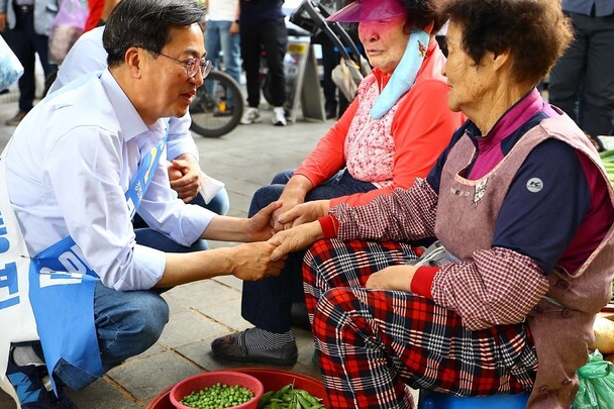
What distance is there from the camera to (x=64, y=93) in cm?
262

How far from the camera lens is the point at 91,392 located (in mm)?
2939

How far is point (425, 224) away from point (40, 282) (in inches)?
52.0

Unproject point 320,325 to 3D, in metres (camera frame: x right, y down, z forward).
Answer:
(0.04, 0.34, 2.11)

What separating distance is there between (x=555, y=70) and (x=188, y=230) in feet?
11.9

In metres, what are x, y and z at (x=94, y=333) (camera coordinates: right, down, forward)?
(-0.72, 0.44, 2.52)

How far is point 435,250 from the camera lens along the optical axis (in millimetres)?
2462

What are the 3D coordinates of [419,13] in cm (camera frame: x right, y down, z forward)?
(43, -74, 292)

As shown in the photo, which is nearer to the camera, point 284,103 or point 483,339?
point 483,339

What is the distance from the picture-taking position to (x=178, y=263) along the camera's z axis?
8.53ft

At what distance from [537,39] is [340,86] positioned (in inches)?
145

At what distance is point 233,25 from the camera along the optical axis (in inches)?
383

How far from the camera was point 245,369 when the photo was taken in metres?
2.80

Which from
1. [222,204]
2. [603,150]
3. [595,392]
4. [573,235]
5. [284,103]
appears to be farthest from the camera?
[284,103]

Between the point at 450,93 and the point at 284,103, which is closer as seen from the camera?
the point at 450,93

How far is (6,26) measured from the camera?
29.1 feet

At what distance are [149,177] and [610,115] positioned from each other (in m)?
4.01

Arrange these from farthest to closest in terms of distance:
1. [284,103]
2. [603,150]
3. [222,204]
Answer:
[284,103], [603,150], [222,204]

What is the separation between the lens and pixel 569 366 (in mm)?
2087

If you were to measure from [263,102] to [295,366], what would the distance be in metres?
8.13

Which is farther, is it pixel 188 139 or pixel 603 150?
pixel 603 150

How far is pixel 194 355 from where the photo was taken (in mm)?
3275

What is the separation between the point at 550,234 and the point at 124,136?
1407 mm
